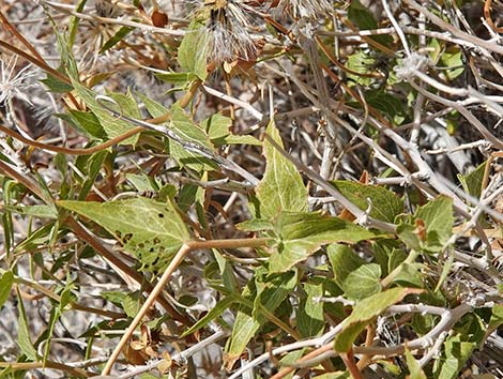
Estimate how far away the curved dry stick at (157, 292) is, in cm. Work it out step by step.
Edge pixels: (100, 376), (266, 238)
Real size ≈ 4.4 cm
Apparent size = √((266 − 100)² + (376 − 238)²) = 216 px
Focal length ≈ 1610 px
Depth = focal length × real size ÷ apparent size = 1610 × 4.4 ÷ 216 = 32.8 cm
